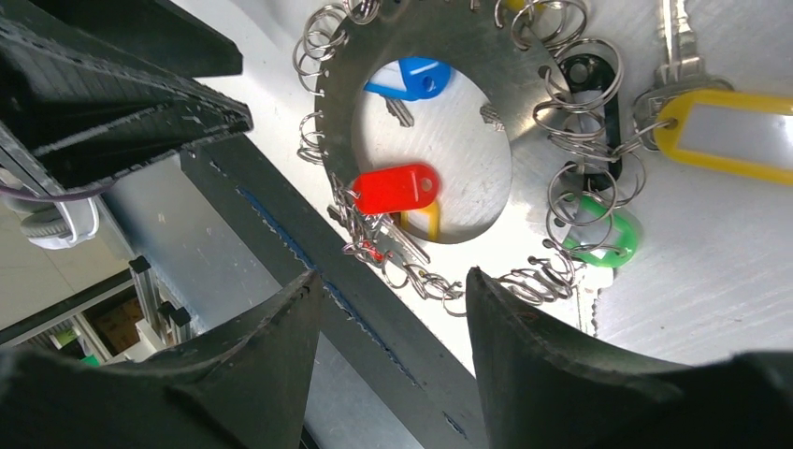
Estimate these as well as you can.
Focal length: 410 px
To line up with the gripper, the key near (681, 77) should be shifted sideways, as seen in the image, to the left.
For horizontal centring in the image, the yellow tag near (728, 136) has to move to the left.
